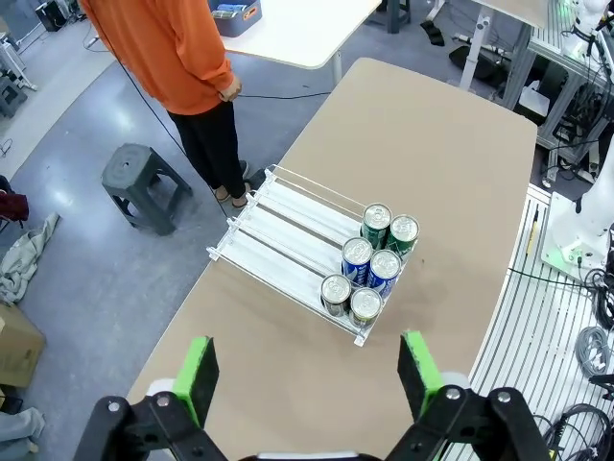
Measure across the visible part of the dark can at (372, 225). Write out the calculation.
Actual size: about 4.4 cm
Edge pixels: (363, 223), (387, 228)
Size in the image = sqrt((387 - 363)^2 + (228 - 223)^2) = 25 px
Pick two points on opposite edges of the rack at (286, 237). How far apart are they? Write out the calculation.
Actual size: about 25.9 cm
Edge pixels: (286, 295), (344, 196)
Size in the image = sqrt((344 - 286)^2 + (295 - 196)^2) = 115 px
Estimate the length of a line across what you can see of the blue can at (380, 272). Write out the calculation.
Actual size: about 5.0 cm
Edge pixels: (369, 268), (397, 278)
Size in the image = sqrt((397 - 369)^2 + (278 - 268)^2) = 30 px
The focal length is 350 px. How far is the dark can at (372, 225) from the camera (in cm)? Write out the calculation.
Distance from the camera = focal length * actual size / size in the image = 350 * 4.4 / 25 = 61.6 cm
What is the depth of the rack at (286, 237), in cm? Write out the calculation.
Distance from the camera = focal length * actual size / size in the image = 350 * 25.9 / 115 = 78.8 cm
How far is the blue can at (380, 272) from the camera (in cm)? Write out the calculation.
Distance from the camera = focal length * actual size / size in the image = 350 * 5.0 / 30 = 58.3 cm
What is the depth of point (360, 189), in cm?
78.8
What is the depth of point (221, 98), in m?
1.13
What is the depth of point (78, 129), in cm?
232.5
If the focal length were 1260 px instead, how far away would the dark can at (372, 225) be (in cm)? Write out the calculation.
Distance from the camera = focal length * actual size / size in the image = 1260 * 4.4 / 25 = 221.8 cm
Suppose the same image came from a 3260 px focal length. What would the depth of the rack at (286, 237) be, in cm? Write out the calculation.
Distance from the camera = focal length * actual size / size in the image = 3260 * 25.9 / 115 = 734.2 cm
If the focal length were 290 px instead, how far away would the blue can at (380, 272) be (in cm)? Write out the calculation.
Distance from the camera = focal length * actual size / size in the image = 290 * 5.0 / 30 = 48.3 cm
